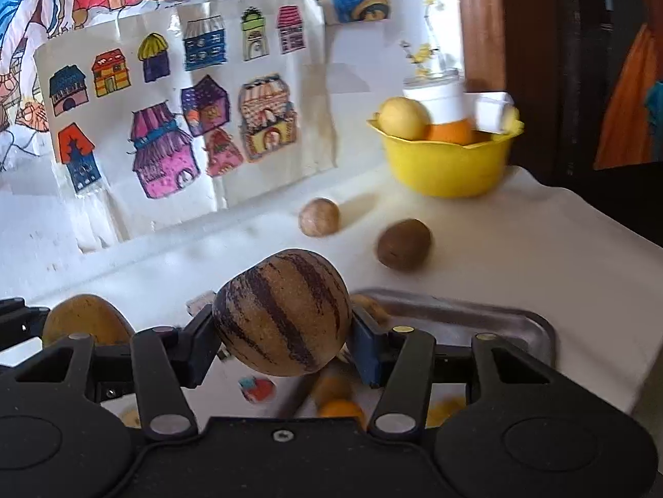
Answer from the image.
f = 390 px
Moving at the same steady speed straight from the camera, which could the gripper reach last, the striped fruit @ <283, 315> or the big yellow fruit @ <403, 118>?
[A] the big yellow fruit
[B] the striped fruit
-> [A]
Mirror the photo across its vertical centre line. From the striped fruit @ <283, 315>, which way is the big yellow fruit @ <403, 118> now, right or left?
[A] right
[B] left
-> [B]
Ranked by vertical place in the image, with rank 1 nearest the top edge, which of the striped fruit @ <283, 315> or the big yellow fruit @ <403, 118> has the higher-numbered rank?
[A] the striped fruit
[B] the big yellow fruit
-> [A]
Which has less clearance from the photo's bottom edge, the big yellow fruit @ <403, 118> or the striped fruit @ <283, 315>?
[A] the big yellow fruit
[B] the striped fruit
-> [B]
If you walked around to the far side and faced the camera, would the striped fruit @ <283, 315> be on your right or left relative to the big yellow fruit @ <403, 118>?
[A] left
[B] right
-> [B]
